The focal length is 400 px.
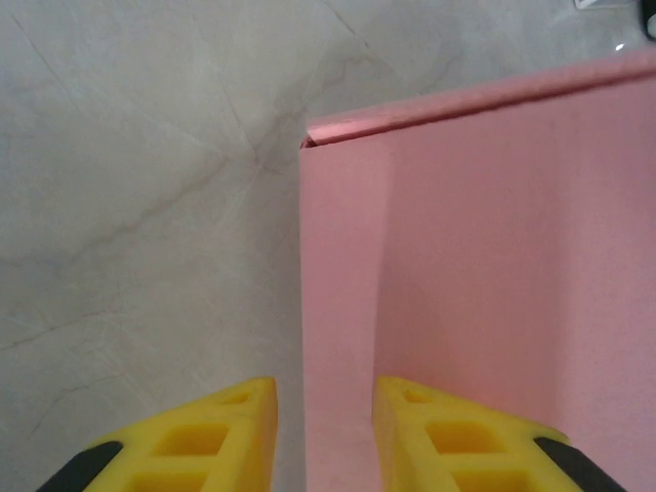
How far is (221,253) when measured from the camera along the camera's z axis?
0.376 feet

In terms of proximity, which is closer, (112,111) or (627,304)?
(627,304)

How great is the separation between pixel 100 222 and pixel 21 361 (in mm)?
35

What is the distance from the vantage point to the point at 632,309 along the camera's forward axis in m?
0.081

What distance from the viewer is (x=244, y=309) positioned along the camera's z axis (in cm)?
11.6

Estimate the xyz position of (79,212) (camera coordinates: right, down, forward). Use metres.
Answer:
(-0.058, -0.008, 0.096)

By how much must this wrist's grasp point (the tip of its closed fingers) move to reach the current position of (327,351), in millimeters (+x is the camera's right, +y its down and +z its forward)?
(1, -10, 6)

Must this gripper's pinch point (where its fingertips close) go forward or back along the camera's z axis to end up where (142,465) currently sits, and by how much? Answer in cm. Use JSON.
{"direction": "back", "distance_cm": 3.5}

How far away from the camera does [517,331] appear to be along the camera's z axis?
0.289 feet

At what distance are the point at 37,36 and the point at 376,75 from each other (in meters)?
0.109

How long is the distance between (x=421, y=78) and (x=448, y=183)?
0.099m

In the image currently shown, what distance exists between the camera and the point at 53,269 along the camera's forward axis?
0.302 feet

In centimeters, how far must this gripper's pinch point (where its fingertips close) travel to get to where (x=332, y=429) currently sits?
1.2

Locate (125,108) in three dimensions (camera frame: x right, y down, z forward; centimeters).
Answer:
(-5.1, -3.6, 10.4)

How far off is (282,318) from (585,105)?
93 mm

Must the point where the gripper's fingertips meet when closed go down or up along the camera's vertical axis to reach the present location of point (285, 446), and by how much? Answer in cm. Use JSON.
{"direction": "down", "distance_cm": 2.4}

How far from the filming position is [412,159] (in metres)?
0.094

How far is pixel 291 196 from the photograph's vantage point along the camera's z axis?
12.9 centimetres

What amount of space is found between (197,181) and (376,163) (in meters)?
0.051

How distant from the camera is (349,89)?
0.147 meters

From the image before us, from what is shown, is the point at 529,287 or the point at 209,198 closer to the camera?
the point at 529,287

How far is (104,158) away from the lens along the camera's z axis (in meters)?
0.100

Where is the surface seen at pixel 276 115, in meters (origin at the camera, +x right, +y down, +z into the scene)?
(-0.015, -0.042, 0.129)

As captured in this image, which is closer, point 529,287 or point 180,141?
point 529,287

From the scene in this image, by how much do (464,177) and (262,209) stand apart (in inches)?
2.37
